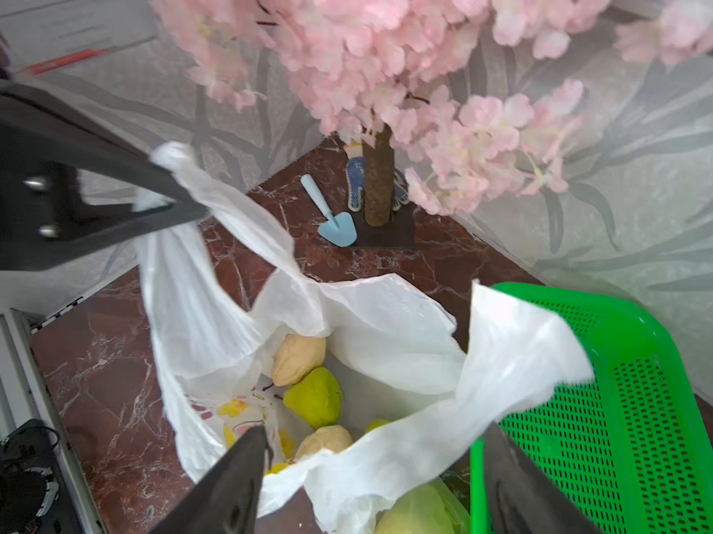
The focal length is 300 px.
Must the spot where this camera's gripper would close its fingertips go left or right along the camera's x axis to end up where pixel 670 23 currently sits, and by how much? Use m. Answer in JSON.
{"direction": "right", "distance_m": 0.158}

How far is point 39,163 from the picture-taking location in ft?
0.424

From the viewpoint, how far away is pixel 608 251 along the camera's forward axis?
44.9 cm

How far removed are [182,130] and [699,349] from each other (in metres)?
0.931

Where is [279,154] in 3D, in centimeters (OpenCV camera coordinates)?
(-19.1, -26.4, 76.7)

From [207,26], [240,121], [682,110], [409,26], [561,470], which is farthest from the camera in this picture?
[240,121]

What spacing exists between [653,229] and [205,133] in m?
0.769

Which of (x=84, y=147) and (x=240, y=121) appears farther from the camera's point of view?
(x=240, y=121)

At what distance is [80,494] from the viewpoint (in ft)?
1.385

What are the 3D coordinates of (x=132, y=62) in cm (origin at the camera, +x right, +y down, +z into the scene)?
(-34.5, -29.5, 48.5)

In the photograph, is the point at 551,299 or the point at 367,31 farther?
the point at 551,299

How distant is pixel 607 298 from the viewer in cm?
41.3

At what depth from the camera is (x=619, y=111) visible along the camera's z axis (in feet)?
1.142

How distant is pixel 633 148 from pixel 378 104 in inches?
12.67

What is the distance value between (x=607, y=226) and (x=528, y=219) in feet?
0.390

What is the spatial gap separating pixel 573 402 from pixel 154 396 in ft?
2.105

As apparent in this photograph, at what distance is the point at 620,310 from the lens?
0.407 metres

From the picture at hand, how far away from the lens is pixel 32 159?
0.415 feet

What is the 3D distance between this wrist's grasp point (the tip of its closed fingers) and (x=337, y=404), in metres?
0.365

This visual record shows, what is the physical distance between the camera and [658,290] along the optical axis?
42.3cm

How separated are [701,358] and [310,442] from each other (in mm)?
590

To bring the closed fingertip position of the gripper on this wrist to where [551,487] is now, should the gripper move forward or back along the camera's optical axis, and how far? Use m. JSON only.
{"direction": "back", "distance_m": 0.030}

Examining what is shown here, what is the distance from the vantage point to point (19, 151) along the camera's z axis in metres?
0.123

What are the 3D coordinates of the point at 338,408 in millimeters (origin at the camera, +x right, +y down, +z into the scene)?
(-24, 191, 434)

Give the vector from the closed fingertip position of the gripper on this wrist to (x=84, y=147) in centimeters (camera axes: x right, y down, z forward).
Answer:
(-12.1, -9.9, 3.9)

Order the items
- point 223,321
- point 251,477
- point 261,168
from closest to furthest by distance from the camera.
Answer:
point 251,477 → point 223,321 → point 261,168

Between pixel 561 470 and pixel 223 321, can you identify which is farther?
pixel 561 470
